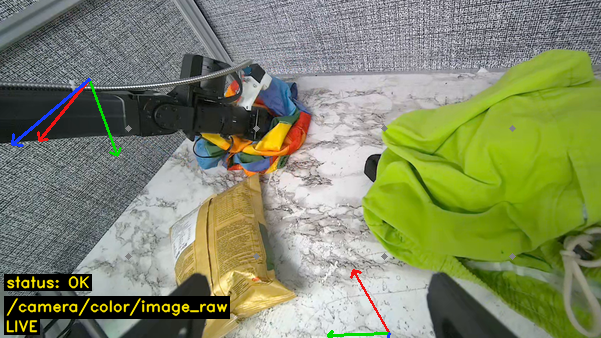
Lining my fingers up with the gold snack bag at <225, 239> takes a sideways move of 145 mm to the left.
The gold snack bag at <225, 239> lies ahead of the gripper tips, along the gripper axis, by 217 mm.
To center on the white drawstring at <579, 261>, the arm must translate right.
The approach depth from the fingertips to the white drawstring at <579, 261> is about 80 mm.
